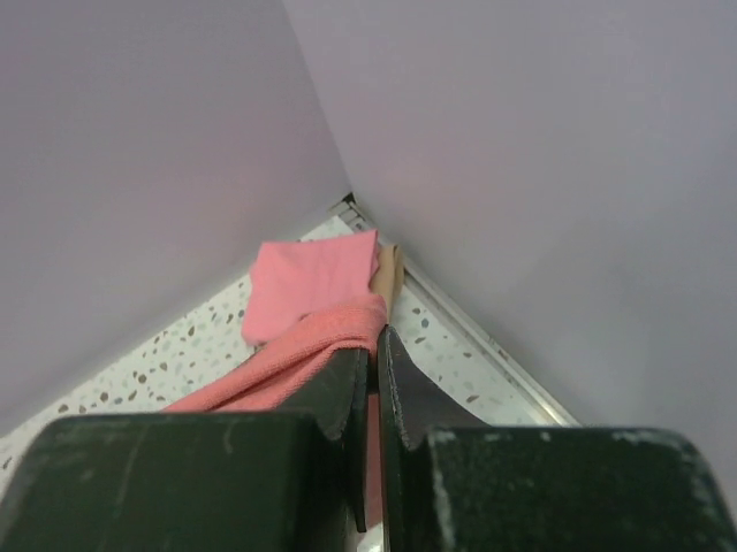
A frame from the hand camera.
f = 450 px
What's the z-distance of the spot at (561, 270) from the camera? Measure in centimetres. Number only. 45.0
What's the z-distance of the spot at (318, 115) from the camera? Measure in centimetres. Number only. 77.1
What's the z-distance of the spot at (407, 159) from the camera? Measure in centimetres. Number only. 60.4
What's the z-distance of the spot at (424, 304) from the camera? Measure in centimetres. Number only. 73.2
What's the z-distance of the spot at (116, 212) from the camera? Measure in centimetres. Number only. 67.7
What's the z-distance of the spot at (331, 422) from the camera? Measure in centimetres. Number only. 7.4
